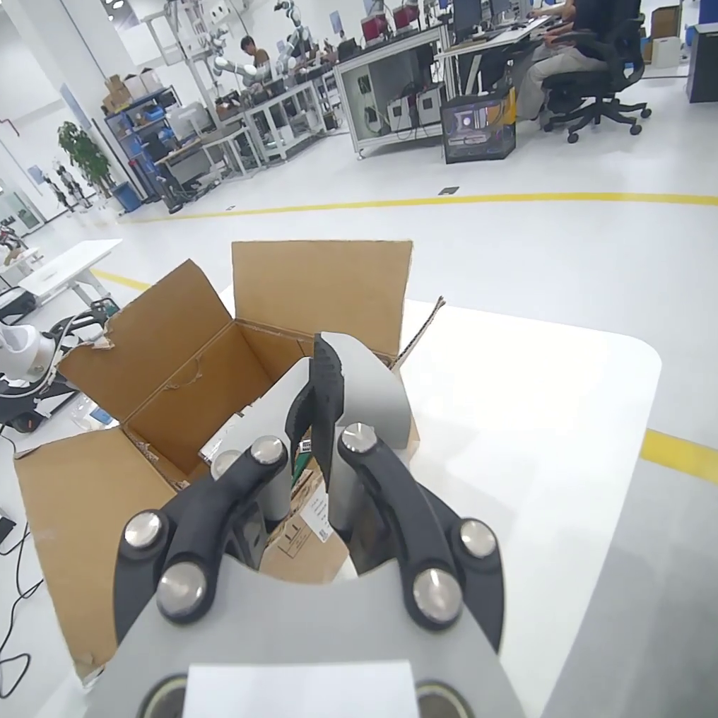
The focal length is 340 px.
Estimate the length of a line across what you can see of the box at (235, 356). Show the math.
Real size ≈ 40.2 cm
Edges: (39, 557), (349, 241)
Size in the image = sqrt((349 - 39)^2 + (557 - 241)^2) = 443 px
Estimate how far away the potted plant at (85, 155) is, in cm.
479.5
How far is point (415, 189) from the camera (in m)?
2.532
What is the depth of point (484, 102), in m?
2.238
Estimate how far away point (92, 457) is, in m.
0.384
